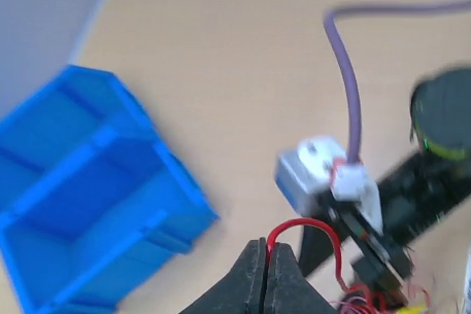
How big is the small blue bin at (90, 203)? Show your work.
Real span ≈ 30.6 cm
Edge pixels: (7, 117), (140, 282)
Span in pixels = √((140 − 7)² + (282 − 117)²) = 212 px
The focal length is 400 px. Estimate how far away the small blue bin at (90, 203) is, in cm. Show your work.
Depth = focal length × real span ÷ span in pixels = 400 × 30.6 ÷ 212 = 57.7 cm
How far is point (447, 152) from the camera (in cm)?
24.0
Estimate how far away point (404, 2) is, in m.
0.61
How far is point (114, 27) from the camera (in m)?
0.74
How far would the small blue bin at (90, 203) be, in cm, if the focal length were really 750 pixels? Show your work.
Depth = focal length × real span ÷ span in pixels = 750 × 30.6 ÷ 212 = 108.3 cm
